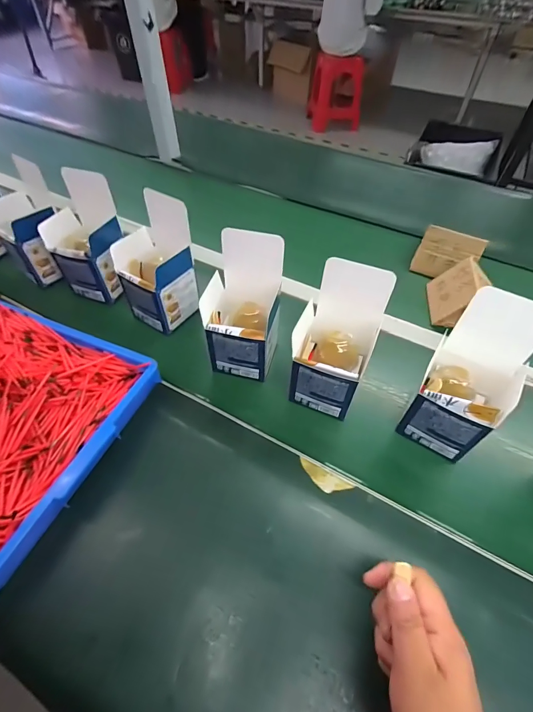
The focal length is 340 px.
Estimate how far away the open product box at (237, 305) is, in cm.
46.2
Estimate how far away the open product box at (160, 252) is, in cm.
51.8
